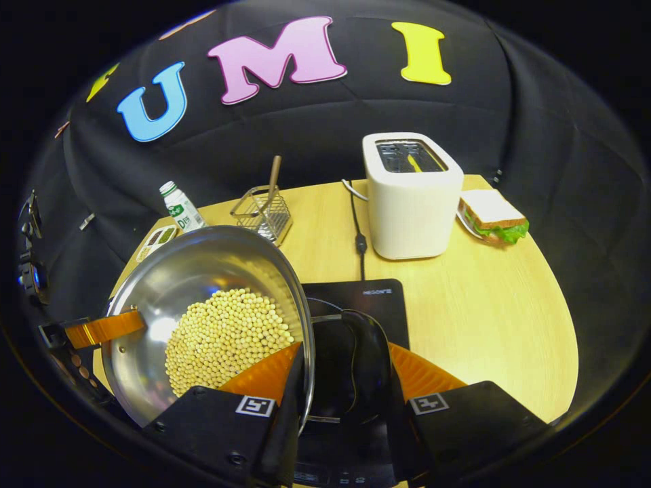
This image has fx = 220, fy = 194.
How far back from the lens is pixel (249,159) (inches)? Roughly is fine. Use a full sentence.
Pixel (249,159) sits 26 inches from the camera.
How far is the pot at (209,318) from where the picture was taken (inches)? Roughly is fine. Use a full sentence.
From the lens, the pot at (209,318) is about 8 inches away.
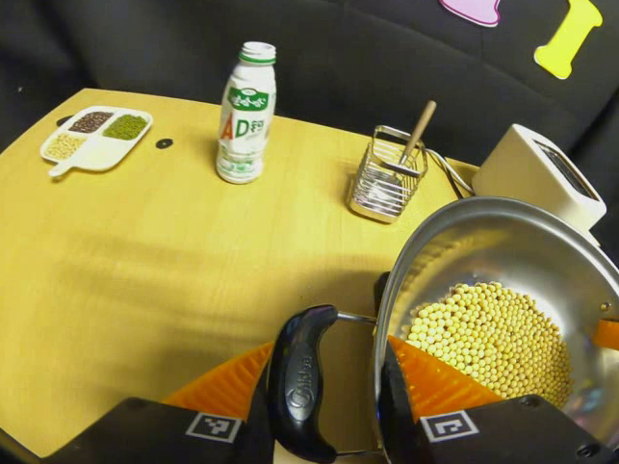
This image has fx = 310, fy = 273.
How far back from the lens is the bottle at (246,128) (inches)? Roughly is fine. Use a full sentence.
The bottle at (246,128) sits 13 inches from the camera.
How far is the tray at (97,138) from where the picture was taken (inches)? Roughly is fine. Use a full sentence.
From the lens, the tray at (97,138) is about 14 inches away.
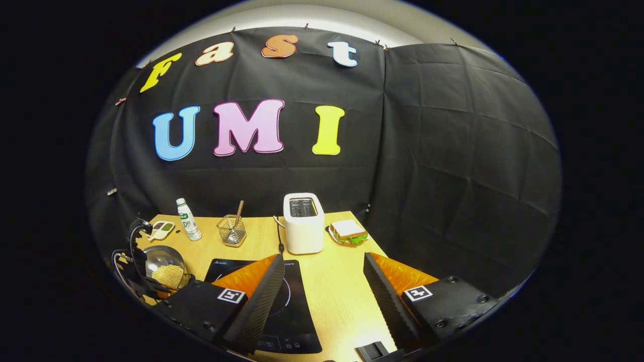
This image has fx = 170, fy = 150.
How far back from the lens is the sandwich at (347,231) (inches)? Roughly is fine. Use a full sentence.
The sandwich at (347,231) sits 22 inches from the camera.
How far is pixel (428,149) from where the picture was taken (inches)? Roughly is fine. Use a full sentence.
From the lens, pixel (428,149) is about 28 inches away.
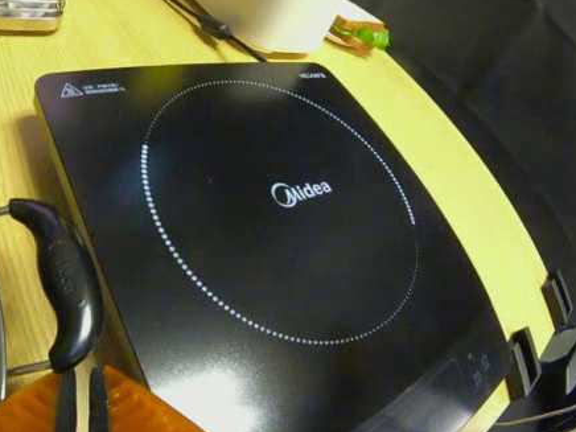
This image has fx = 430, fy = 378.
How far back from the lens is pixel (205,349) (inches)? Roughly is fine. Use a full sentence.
Pixel (205,349) sits 7 inches from the camera.
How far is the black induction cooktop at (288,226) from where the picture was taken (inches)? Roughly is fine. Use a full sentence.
From the lens, the black induction cooktop at (288,226) is about 9 inches away.
